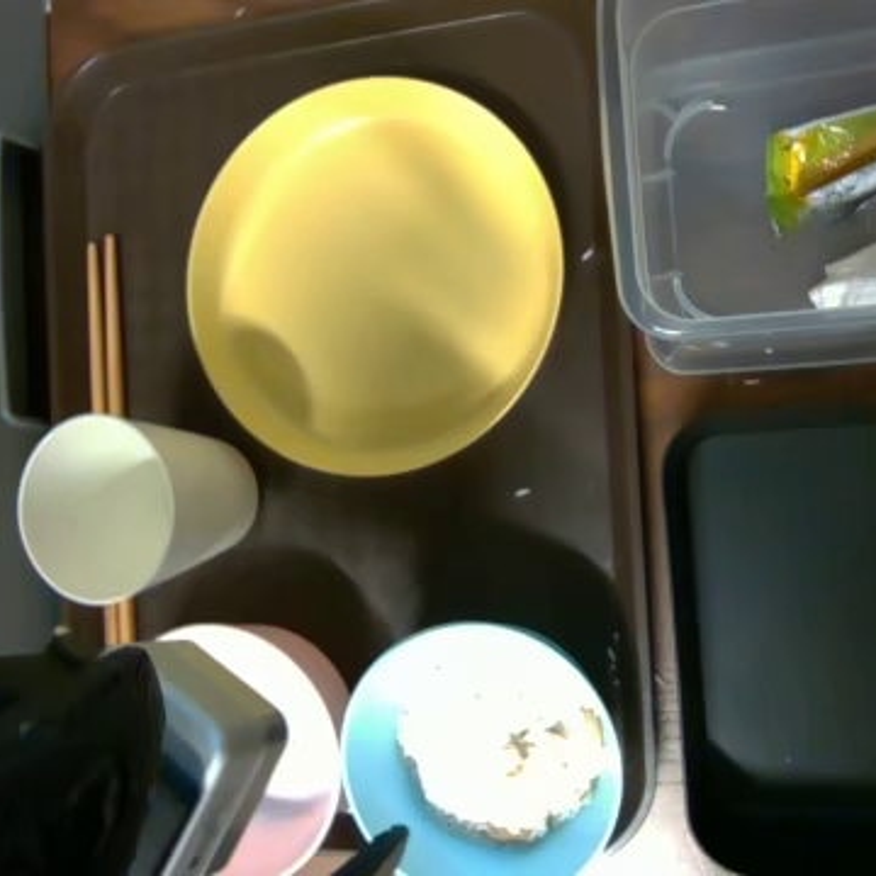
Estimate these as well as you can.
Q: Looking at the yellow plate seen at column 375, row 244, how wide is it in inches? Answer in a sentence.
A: Side to side, the width of the yellow plate seen at column 375, row 244 is about 7 inches.
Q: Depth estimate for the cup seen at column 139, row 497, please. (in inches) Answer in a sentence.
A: The distance between the camera and the cup seen at column 139, row 497 comes out to 13 inches.
